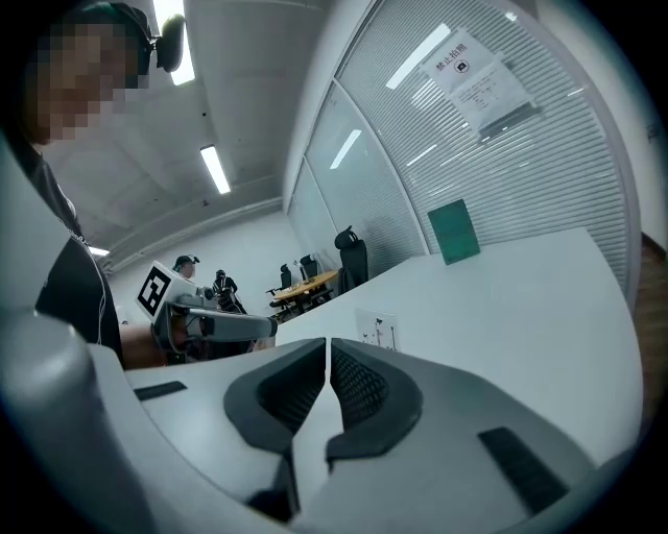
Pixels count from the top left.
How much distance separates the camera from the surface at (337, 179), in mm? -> 1595 mm from the camera.
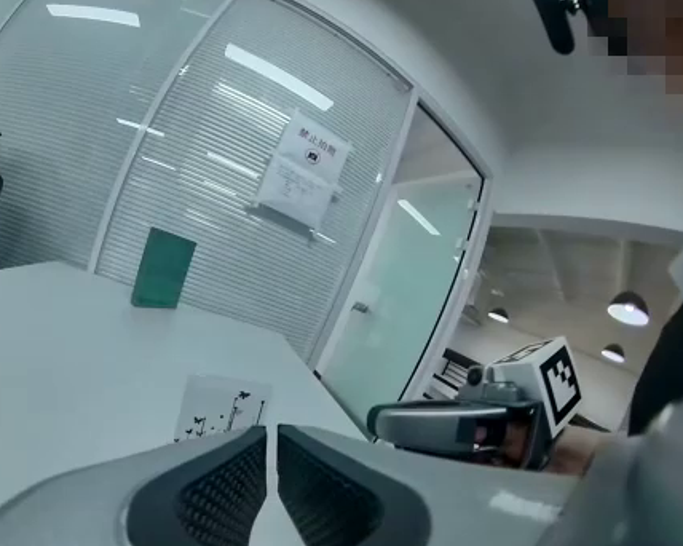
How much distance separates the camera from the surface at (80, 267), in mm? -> 604 mm from the camera.
